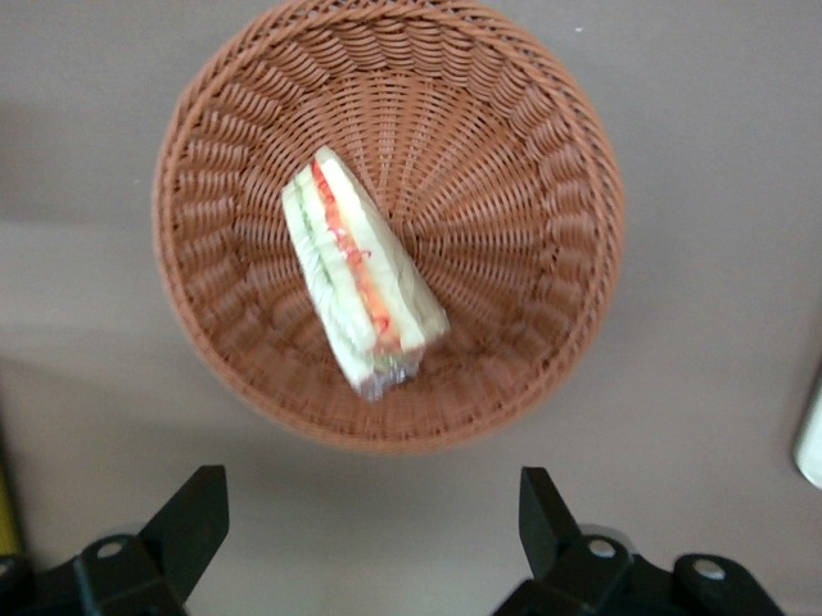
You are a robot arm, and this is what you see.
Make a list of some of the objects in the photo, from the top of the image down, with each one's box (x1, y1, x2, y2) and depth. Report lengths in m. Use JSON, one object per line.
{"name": "brown wicker basket", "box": [154, 0, 623, 453], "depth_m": 0.332}
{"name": "wrapped sandwich", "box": [281, 148, 448, 400], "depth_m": 0.261}

